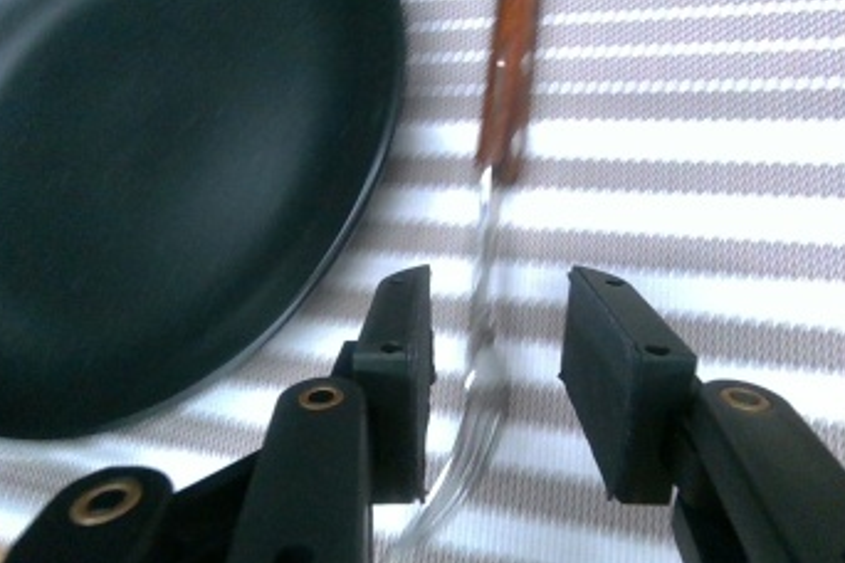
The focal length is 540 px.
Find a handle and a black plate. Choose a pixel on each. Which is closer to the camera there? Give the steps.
Handle: at (510, 65), depth ≈ 16.7 cm
Black plate: at (156, 124), depth ≈ 19.3 cm
Compare the depths: 16.7 < 19.3
Closer to the camera: handle
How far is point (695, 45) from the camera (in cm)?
15.7
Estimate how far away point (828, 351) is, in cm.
13.0
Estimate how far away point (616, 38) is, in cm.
16.4
